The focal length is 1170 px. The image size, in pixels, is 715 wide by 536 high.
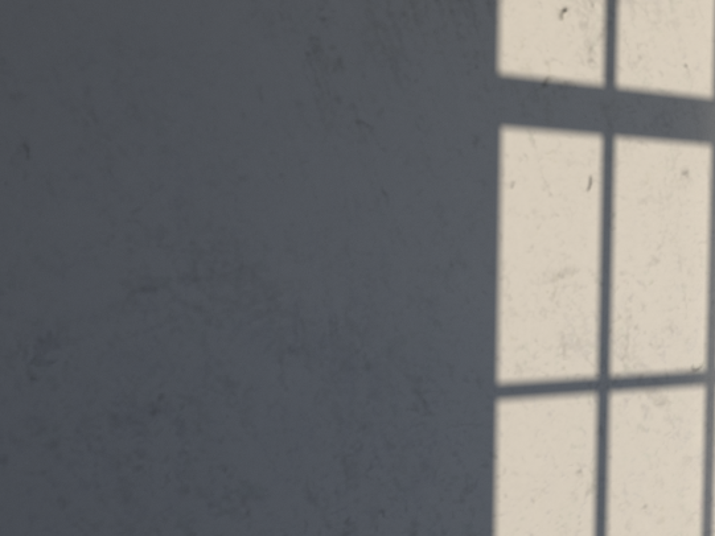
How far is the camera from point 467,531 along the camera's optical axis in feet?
8.64

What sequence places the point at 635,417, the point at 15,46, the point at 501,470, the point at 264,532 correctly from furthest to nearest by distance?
1. the point at 635,417
2. the point at 501,470
3. the point at 264,532
4. the point at 15,46

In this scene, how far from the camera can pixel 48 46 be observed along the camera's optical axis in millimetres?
2211

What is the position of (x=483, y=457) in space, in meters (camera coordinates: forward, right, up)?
(2.65, 0.29, -0.43)

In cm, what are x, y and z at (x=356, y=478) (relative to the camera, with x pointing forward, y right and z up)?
(250, 0, -45)

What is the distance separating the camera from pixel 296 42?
2424mm

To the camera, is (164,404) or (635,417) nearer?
(164,404)

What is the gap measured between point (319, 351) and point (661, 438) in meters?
0.98

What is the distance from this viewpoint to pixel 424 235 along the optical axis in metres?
2.56

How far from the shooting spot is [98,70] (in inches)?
88.6

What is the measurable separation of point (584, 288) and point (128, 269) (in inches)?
42.6

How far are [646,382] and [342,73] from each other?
109cm

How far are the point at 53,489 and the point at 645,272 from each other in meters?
1.47

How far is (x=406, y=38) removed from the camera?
8.32 ft

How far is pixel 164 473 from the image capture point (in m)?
2.32

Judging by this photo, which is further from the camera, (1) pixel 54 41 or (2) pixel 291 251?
(2) pixel 291 251

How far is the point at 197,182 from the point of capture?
2337 millimetres

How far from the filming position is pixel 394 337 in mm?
2537

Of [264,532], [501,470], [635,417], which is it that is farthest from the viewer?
[635,417]

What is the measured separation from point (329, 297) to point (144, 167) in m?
0.46

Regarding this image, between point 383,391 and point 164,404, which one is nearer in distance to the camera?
point 164,404

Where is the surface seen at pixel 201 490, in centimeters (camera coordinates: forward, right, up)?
(235, -30, -44)

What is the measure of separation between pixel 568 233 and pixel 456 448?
1.89ft
